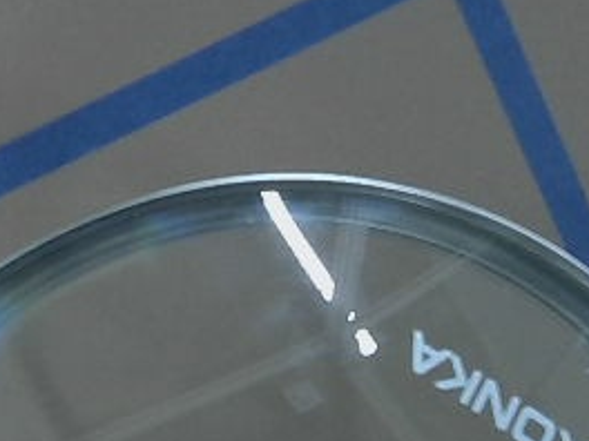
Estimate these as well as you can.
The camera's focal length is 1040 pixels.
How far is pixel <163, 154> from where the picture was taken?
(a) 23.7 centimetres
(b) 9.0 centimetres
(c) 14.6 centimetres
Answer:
(a)
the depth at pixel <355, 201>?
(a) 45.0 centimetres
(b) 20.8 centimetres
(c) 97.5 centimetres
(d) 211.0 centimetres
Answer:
(b)
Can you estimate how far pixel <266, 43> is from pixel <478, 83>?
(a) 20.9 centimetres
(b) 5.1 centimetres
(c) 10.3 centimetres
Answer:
(b)
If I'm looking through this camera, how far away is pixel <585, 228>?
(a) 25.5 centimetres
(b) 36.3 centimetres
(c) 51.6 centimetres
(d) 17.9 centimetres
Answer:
(a)
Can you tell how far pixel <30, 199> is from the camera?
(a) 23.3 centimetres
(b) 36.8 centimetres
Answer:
(a)
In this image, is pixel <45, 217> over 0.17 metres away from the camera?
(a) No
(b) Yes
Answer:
(b)
